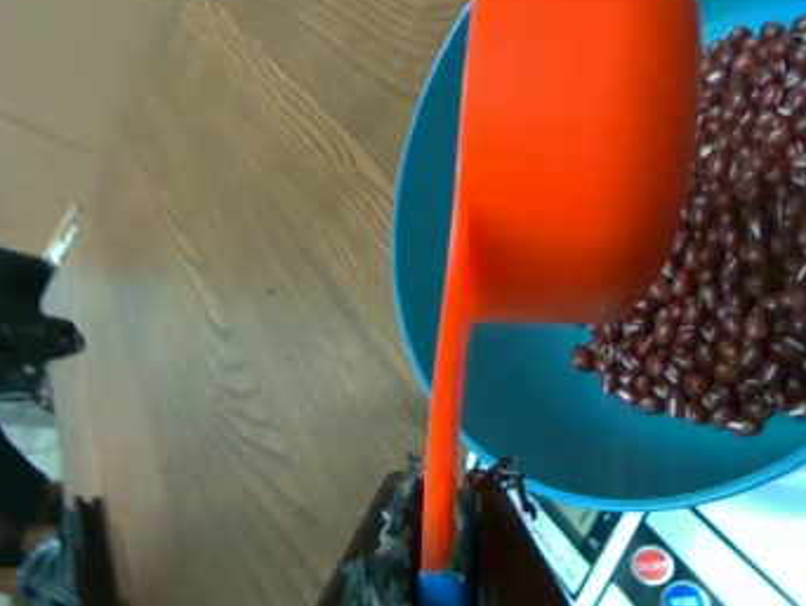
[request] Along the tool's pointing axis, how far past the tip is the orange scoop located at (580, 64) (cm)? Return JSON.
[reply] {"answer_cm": 2.5}
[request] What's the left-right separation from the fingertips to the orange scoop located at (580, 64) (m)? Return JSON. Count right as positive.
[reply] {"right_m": 0.015}
